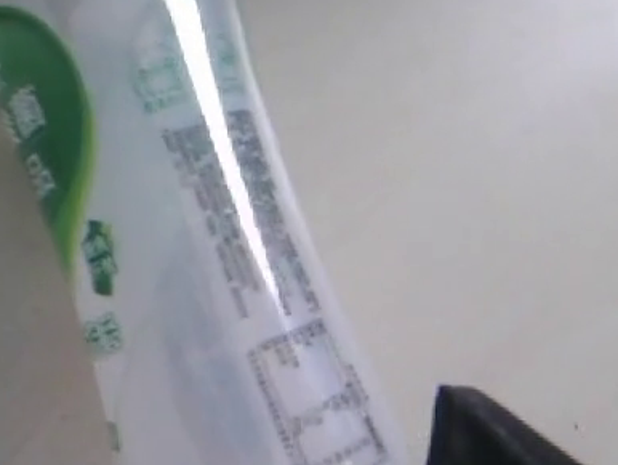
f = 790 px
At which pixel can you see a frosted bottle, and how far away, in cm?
(x=188, y=250), 15.8 cm
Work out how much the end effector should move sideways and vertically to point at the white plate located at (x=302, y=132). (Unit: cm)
No white plate in this image
